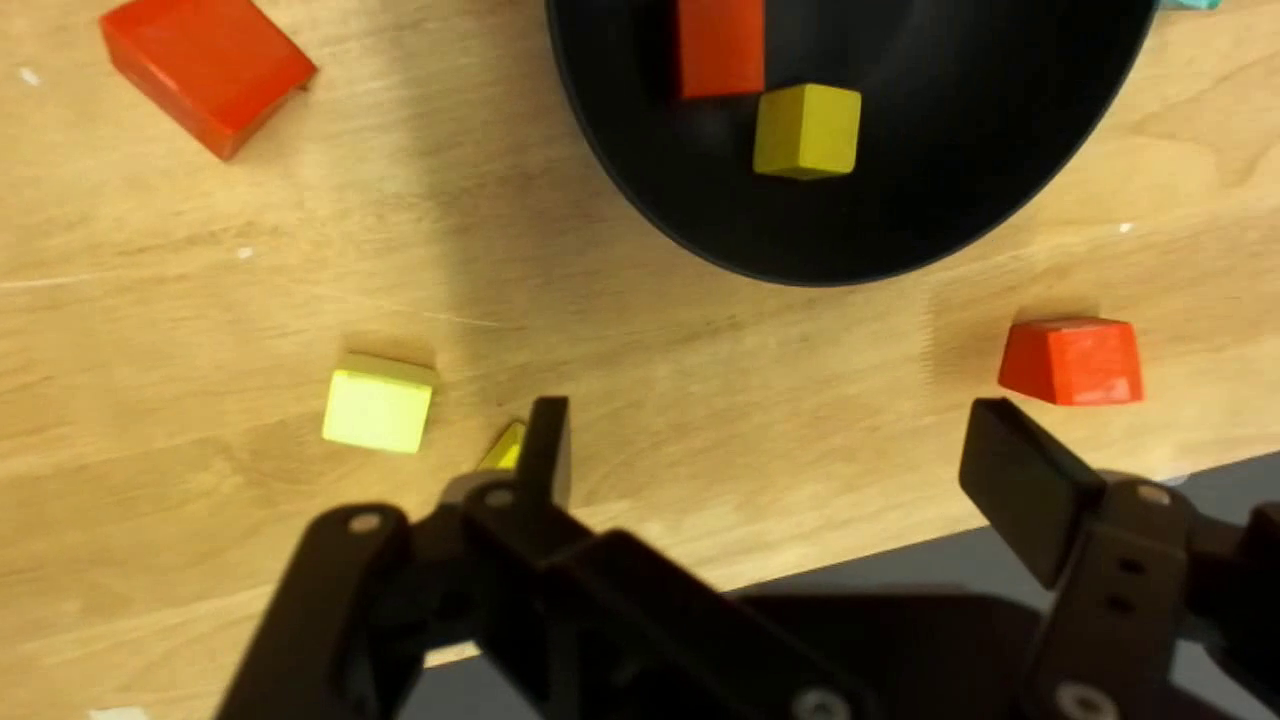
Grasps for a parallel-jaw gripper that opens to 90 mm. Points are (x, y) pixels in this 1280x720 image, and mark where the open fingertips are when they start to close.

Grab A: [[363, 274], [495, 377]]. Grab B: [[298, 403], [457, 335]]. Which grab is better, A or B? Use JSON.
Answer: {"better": "B", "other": "slips"}

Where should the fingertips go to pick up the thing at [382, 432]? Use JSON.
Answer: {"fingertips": [[312, 340], [452, 426]]}

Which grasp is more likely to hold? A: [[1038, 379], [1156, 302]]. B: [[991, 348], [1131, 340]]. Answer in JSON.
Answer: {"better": "B", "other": "finger_hits_object"}

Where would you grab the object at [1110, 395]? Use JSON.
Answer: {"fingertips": [[1015, 401], [1058, 294]]}

